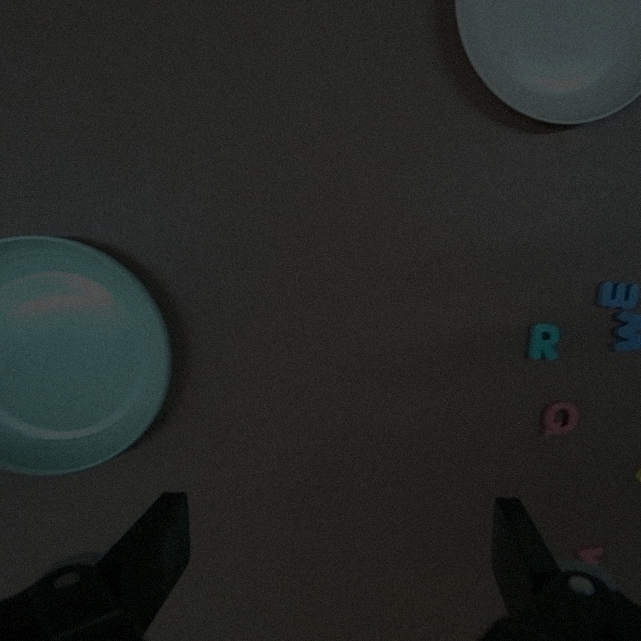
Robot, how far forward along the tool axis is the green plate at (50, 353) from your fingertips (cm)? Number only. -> 27.6
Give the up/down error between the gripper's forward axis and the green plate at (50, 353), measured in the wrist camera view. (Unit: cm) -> up by 1.5
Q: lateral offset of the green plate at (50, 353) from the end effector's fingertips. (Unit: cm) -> left by 26.7
